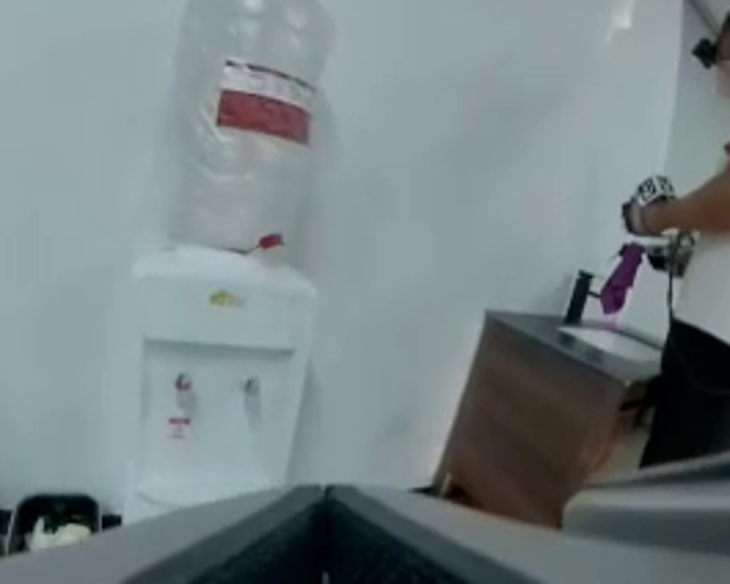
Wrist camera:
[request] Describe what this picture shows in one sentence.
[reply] A white water cooler with a large clear bottle on top stands against a pale wall, while a partly visible person at the right holds something purple over a small sink on a brown cabinet.
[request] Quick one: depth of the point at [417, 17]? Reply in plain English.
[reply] Somewhere near 0.873 metres.
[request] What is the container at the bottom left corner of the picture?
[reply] A black bin
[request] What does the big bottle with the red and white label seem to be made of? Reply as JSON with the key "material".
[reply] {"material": "clear plastic"}
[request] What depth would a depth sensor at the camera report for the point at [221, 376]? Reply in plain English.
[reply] I'd estimate 0.644 metres.
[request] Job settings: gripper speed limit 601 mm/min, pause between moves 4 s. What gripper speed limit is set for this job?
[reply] The gripper speed limit is 601 mm/min.
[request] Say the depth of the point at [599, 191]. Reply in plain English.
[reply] Roughly 1.357 metres from the viewpoint.
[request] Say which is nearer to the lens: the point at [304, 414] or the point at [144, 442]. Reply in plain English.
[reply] Looks like the point at [144, 442].
